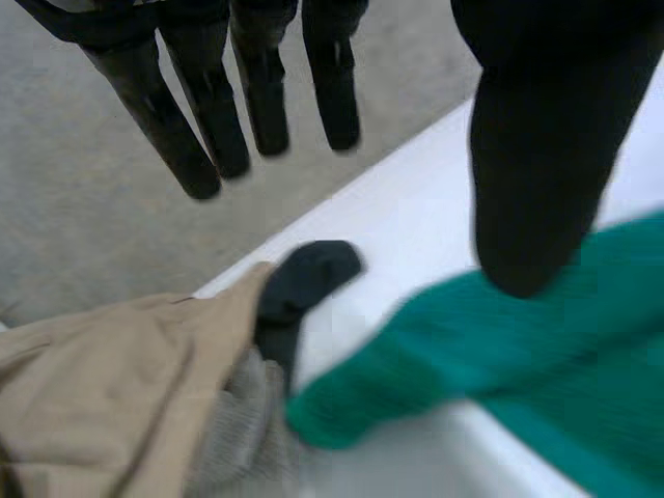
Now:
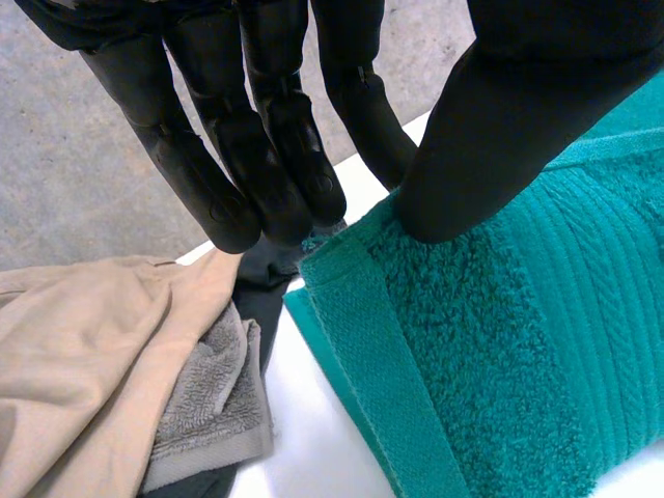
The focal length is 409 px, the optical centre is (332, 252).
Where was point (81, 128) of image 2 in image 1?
[93, 174]
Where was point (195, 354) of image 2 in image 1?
[219, 405]
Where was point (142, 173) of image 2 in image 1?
[154, 212]
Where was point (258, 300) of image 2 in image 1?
[278, 337]
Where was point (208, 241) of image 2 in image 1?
[224, 271]
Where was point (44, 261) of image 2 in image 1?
[66, 305]
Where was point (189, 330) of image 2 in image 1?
[211, 380]
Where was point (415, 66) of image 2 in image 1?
[417, 79]
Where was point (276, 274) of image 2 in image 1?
[293, 309]
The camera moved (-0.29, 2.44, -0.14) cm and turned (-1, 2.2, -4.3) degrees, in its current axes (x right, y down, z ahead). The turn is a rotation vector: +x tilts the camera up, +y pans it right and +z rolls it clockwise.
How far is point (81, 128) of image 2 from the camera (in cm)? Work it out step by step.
Same point in image 1: (93, 174)
Lens distortion: small
Corrected for the turn = (93, 174) rotated by (1, -2.2, 4.3) degrees = (78, 146)
Shift in y = 146 − 128 = 18 px
Pixels from centre = 146 − 252 = -106 px
Depth = (focal length × move down − pixels from centre × move ahead) / shift = (409 × 2.44 − (-106) × (-0.14)) / 18 = (997.96 − 14.84) / 18 = 983.12 / 18 = 54.6 cm
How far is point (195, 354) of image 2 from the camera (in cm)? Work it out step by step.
Same point in image 1: (219, 405)
Lens distortion: small
Corrected for the turn = (219, 405) rotated by (1, -2.2, 4.3) degrees = (192, 389)
Shift in y = 389 − 354 = 35 px
Pixels from centre = 389 − 252 = 137 px
Depth = (focal length × move down − pixels from centre × move ahead) / shift = (409 × 2.44 − 137 × (-0.14)) / 35 = (997.96 − (-19.18)) / 35 = 1017.14 / 35 = 29.1 cm
